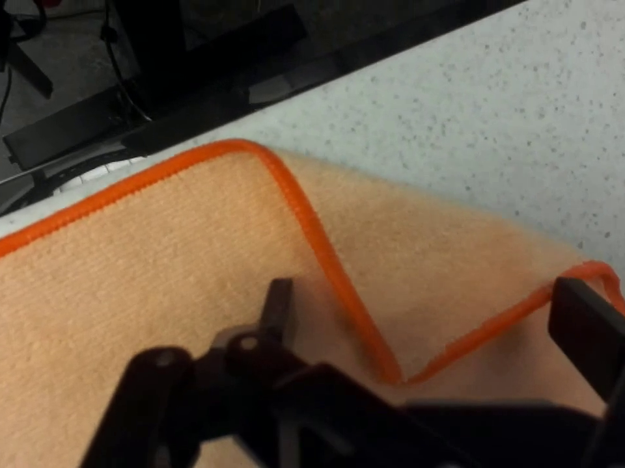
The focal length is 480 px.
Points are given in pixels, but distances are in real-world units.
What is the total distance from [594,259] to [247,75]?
0.915 m

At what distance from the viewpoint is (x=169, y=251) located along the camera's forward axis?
0.158m

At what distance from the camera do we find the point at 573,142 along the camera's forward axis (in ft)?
0.624

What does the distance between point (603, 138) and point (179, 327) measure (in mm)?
181

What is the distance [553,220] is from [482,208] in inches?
1.25

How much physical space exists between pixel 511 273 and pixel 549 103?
0.071 meters

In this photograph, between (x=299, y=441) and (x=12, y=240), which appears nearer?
(x=299, y=441)

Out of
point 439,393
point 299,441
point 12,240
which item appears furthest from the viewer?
point 439,393

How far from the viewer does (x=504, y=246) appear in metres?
0.179

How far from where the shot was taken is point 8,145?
2.942 feet

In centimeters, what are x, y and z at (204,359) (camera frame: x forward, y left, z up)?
(11.8, 2.6, -3.1)

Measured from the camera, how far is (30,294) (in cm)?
15.0

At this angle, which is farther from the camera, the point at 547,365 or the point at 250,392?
the point at 547,365

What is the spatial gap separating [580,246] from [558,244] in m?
0.011

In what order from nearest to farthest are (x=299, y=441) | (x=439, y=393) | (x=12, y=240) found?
(x=299, y=441) < (x=12, y=240) < (x=439, y=393)

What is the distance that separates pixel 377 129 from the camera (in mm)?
174

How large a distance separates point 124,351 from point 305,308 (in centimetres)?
6.0

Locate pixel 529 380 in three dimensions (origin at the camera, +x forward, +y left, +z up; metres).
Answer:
(0.173, -0.080, -0.054)

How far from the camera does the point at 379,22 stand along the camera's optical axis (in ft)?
3.565

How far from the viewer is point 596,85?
19.3 cm

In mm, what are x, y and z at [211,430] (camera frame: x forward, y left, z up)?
(116, 24, -48)

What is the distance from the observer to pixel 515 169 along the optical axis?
0.606ft
